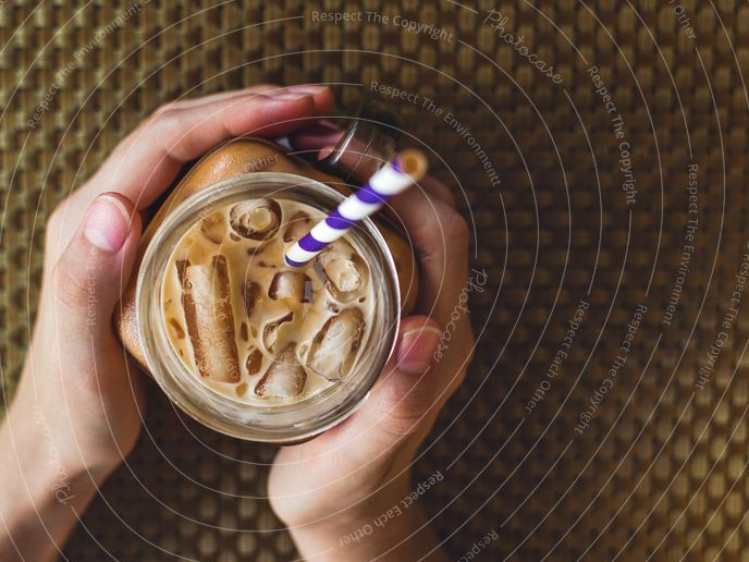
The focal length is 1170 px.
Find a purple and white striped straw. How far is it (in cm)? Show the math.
Location: (359, 205)
Edge pixels: (286, 263), (424, 155)
Apparent size = sqrt((424 - 286)^2 + (263 - 155)^2) = 175 px
True size ≈ 4.1 cm
Distance from the camera = focal length * true size / apparent size = 1170 * 4.1 / 175 = 27.4 cm
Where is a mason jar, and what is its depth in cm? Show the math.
Location: (265, 412)
Edge pixels: (191, 196), (330, 425)
Apparent size = sqrt((330 - 191)^2 + (425 - 196)^2) = 268 px
True size ≈ 7.1 cm
Distance from the camera = focal length * true size / apparent size = 1170 * 7.1 / 268 = 31.0 cm
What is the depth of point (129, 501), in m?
0.360
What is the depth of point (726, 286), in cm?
35.8
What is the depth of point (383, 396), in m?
0.330
